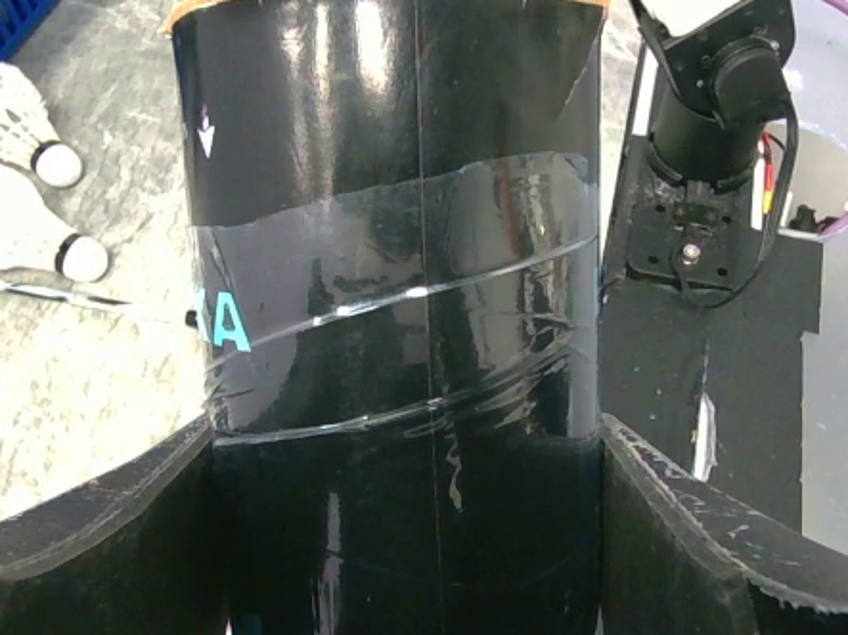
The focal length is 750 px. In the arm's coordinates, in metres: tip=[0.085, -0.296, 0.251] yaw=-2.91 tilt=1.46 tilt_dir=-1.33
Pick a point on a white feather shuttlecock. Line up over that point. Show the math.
White feather shuttlecock: pixel (0, 226)
Going straight down, the gripper lands at: (425, 426)
Error right in the image ≈ -0.270 m
Error up in the image ≈ 0.221 m
Image right, in the arm's axes = (cos(yaw), sin(yaw)) = (cos(-2.91), sin(-2.91)) = (-0.973, -0.230)
Image up, in the arm's axes = (-sin(yaw), cos(yaw)) = (0.230, -0.973)
Move = error right × image right + error up × image up = -0.270 × (-0.973, -0.230) + 0.221 × (0.230, -0.973) = (0.314, -0.153) m
Goal = tip + move = (0.085, -0.296) + (0.314, -0.153) = (0.399, -0.449) m
Length of the move = √(0.314² + (-0.153)²) = 0.349 m
Lined up before moving (within 0.02 m)? 0.349 ≥ 0.02, so no
